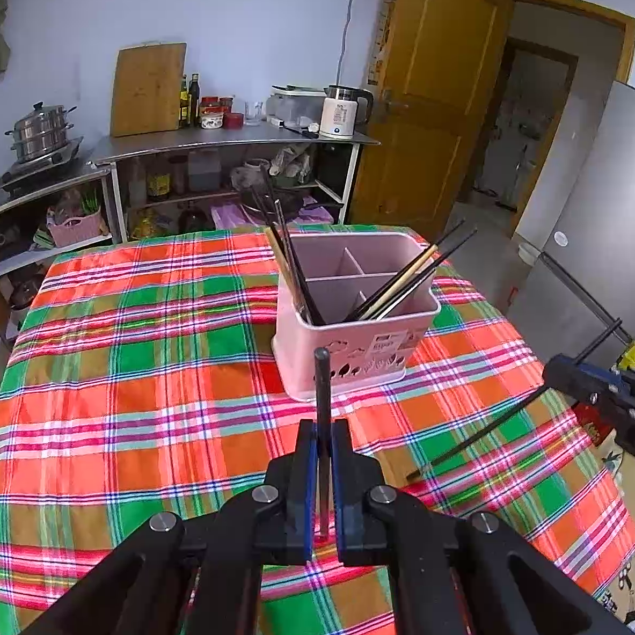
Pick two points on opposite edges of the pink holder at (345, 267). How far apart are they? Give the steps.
Physical size ~ 17.1 cm
Opposite edges: (356, 232), (356, 389)
Size in the image = 389 - 232 = 157 px
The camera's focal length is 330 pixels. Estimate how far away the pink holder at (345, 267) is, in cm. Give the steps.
Distance = focal length * physical size / size in the image = 330 * 17.1 / 157 = 35.9 cm
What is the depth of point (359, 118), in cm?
117.9
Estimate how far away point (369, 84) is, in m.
1.408
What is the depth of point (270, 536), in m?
0.070
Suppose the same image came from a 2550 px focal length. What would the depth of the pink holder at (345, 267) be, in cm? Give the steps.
Distance = focal length * physical size / size in the image = 2550 * 17.1 / 157 = 277.7 cm
